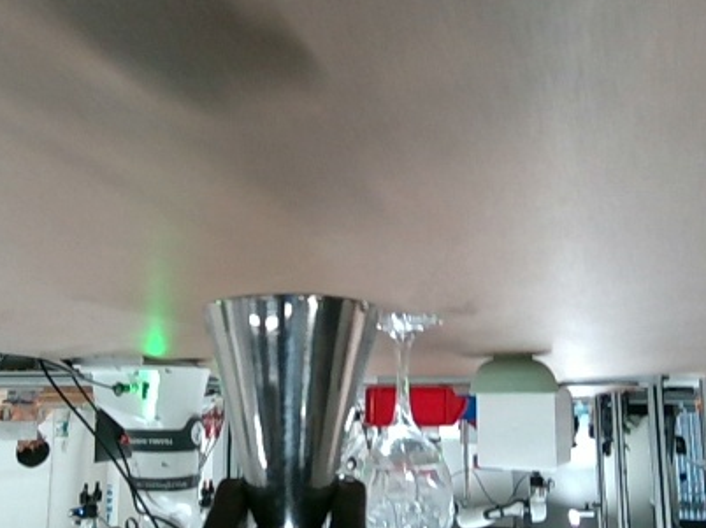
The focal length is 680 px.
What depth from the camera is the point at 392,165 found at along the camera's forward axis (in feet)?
0.668

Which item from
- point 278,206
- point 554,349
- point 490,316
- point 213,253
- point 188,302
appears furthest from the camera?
point 554,349

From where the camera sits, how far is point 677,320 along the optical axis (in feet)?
1.875

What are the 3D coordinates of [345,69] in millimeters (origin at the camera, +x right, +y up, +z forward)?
(-2, 41, 145)

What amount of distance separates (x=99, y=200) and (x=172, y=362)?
2.985 ft

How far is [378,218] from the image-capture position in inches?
10.18

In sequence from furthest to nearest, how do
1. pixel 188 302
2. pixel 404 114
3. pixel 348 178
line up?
pixel 188 302
pixel 348 178
pixel 404 114

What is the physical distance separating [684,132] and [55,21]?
0.152 meters

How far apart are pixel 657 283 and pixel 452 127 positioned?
0.274 meters

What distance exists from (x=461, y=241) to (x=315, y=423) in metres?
0.171

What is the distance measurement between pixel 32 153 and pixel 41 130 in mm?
19

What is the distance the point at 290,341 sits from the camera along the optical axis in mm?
134

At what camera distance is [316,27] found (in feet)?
0.421

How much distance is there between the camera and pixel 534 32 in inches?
5.15

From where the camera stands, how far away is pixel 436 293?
43.5 cm

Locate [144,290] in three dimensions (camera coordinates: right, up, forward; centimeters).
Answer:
(-13.1, -1.7, 42.4)

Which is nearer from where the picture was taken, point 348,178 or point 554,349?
point 348,178

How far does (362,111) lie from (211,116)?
37 millimetres

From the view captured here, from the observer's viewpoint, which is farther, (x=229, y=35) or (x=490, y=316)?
(x=490, y=316)

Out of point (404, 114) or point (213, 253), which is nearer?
point (404, 114)

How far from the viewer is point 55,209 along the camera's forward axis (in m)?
0.245

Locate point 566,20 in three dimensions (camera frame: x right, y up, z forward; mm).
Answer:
(39, 45, 127)

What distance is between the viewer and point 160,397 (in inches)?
42.63
